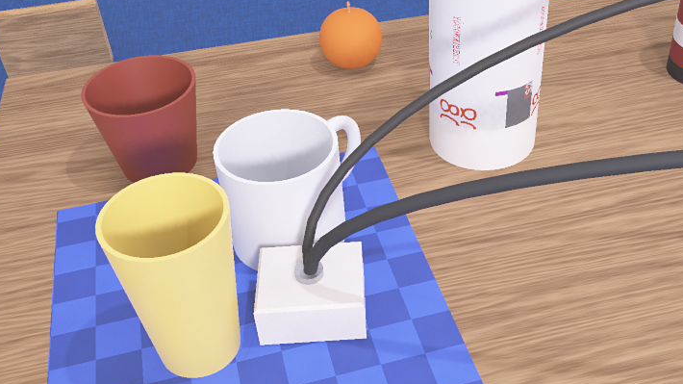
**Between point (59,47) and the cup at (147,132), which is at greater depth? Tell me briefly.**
Point (59,47) is the more distant one.

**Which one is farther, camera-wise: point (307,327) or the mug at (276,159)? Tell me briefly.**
It's the mug at (276,159).

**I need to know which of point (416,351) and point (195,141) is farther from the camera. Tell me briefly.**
Point (195,141) is more distant.

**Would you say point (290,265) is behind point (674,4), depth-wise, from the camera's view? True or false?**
False

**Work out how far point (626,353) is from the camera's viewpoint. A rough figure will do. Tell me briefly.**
491 millimetres.

